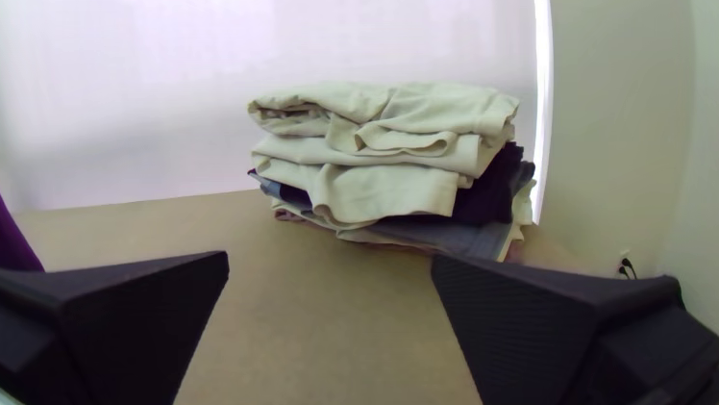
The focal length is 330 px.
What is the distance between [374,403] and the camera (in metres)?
0.189

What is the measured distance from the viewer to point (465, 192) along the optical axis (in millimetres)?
274

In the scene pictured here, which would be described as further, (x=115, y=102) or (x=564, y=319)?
(x=115, y=102)

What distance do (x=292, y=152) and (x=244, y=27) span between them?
12.10 inches

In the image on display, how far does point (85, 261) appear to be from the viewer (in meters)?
0.335

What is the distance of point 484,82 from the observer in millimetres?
605

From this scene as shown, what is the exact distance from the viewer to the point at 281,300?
0.291 m

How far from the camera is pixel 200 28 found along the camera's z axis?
1.603ft

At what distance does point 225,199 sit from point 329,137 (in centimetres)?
26.7

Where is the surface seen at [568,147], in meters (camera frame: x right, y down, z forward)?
(0.504, -0.119, 0.669)

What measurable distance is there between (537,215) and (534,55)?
401 mm

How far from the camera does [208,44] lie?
50.3 cm

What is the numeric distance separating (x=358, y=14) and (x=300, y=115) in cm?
28.5

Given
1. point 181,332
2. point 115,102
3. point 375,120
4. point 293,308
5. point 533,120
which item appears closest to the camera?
point 181,332

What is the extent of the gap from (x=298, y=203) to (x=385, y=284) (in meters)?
0.158

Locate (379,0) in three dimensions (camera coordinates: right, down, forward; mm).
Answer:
(42, -363, 518)

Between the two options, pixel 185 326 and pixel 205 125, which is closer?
pixel 185 326

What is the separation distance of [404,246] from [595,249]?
625 mm

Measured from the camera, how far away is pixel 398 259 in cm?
34.1

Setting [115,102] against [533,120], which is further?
[533,120]

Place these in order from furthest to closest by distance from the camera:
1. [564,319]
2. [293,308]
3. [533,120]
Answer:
[533,120], [293,308], [564,319]

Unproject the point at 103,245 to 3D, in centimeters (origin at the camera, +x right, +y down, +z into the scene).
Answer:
(-37.2, 7.2, 37.6)

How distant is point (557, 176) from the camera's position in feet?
2.363
